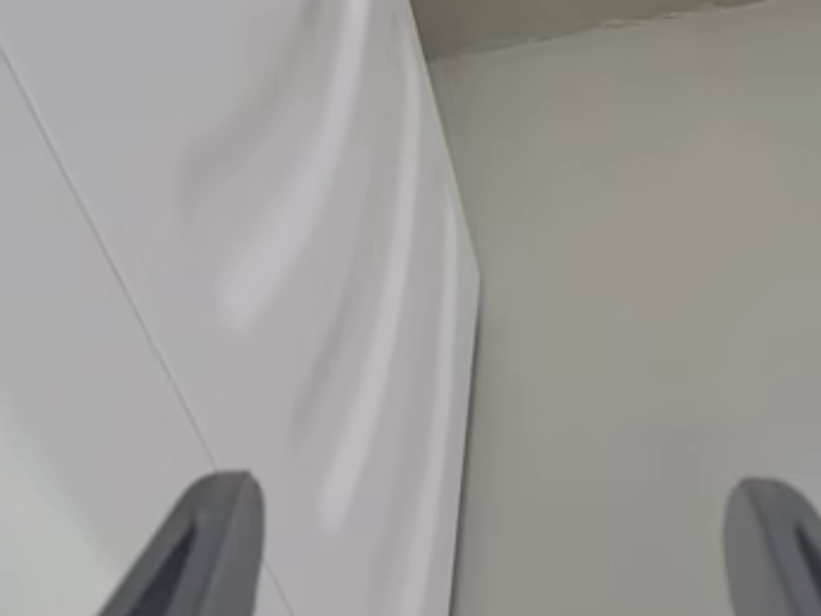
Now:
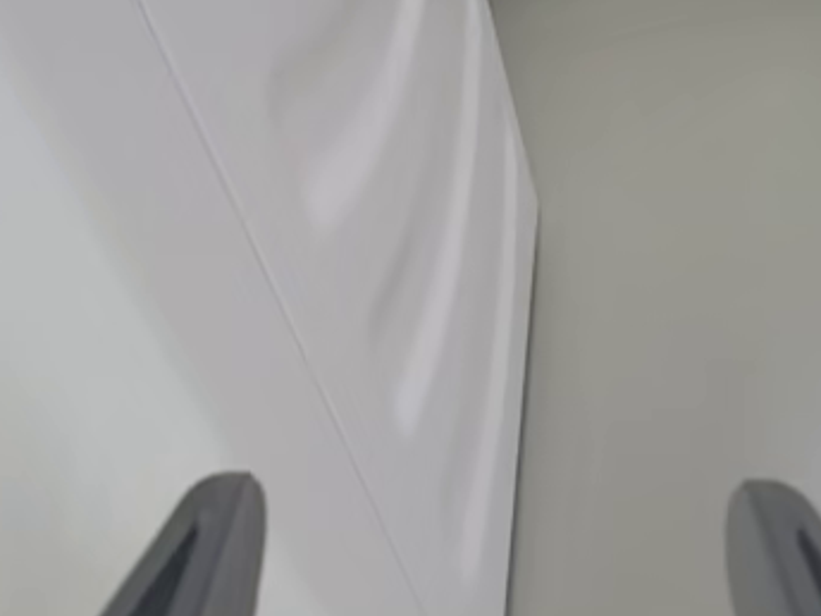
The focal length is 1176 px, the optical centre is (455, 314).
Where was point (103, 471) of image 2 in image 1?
out of view
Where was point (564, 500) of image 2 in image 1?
[503, 586]
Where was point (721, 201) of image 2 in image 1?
[666, 275]
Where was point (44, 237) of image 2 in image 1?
out of view
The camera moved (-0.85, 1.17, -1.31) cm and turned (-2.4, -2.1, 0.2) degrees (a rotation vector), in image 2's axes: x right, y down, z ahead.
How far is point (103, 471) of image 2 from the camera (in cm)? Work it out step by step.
Same point in image 1: out of view, so can't triangulate
Depth ≈ 23.9 cm
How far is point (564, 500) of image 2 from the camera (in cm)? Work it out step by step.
Same point in image 1: (503, 586)
Lens distortion: small
With the camera's turn undone = (503, 586) rotated by (2.4, 2.1, -0.2) degrees = (547, 535)
Shift in y = 535 − 500 = 35 px
Pixels from centre = 535 − 314 = 221 px
Depth = (focal length × move down − pixels from centre × move ahead) / shift = (1176 × 1.17 − 221 × (-1.31)) / 35 = (1375.92 − (-289.51)) / 35 = 1665.43 / 35 = 47.6 cm
